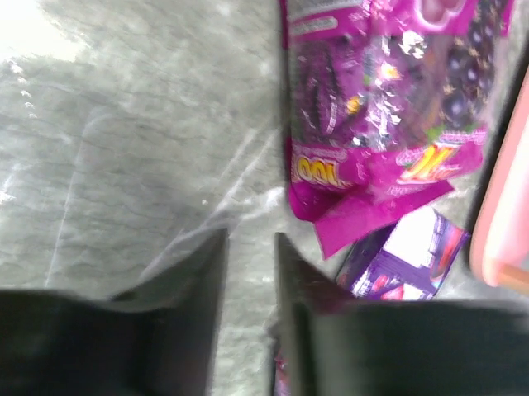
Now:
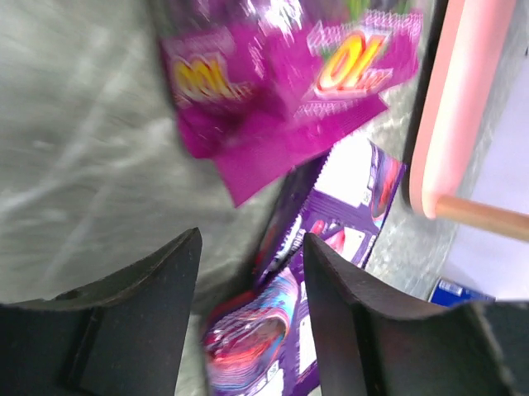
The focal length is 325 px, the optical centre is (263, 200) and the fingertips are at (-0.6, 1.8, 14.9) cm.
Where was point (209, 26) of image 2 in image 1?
[332, 145]
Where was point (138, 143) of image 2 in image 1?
[259, 203]
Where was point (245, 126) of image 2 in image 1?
[343, 205]
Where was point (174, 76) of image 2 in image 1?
[297, 165]
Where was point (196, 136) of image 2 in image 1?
[299, 202]
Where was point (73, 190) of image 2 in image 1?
[216, 233]
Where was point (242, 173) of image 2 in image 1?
[332, 234]
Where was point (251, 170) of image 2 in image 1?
[339, 232]
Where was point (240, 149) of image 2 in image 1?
[335, 218]
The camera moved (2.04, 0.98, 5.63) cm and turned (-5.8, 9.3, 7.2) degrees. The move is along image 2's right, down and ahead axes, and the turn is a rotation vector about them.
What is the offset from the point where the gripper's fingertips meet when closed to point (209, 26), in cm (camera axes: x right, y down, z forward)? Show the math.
Same point in image 1: (332, 145)
Lens distortion: small
With the camera's turn undone = (332, 145) rotated by (5.8, -9.3, -7.2) degrees = (270, 107)
Parallax in y = 107 - 26 = 81 px
Pixels from centre = 107 - 200 = -93 px
Depth = (focal length · move down - pixels from centre · move ahead) / parallax = (325 · 0.98 - (-93) · 5.63) / 81 = (318.5 - (-523.59)) / 81 = 842.09 / 81 = 10.4 cm
Right of the camera = (x - centre x) · depth / focal length = (209 - 263) · 10.4 / 325 = -1.7 cm
Down from the camera = (y - centre y) · depth / focal length = (26 - 200) · 10.4 / 325 = -5.6 cm
From the fingertips = (right, down, depth) - fingertips = (-1.7, -5.6, 10.4) - (-0.6, 1.8, 14.9) = (-1.1, -7.4, -4.5) cm
Would the fingertips close on that exact spot? no
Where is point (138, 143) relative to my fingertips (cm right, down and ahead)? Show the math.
Same point in image 1: (259, 203)
Lens distortion: small
With the camera's turn undone = (259, 203) rotated by (5.8, -9.3, -7.2) degrees = (204, 174)
Parallax in x = 204 - 138 = 66 px
Pixels from centre = 204 - 263 = -59 px
Depth = (focal length · move right - pixels from centre · move ahead) / parallax = (325 · 2.04 - (-59) · 5.63) / 66 = (663 - (-332.17)) / 66 = 995.17 / 66 = 15.1 cm
Right of the camera = (x - centre x) · depth / focal length = (138 - 263) · 15.1 / 325 = -5.8 cm
Down from the camera = (y - centre y) · depth / focal length = (143 - 200) · 15.1 / 325 = -2.6 cm
From the fingertips = (right, down, depth) - fingertips = (-5.8, -2.6, 15.1) - (-0.6, 1.8, 14.9) = (-5.2, -4.4, 0.2) cm
Would the fingertips close on that exact spot? no
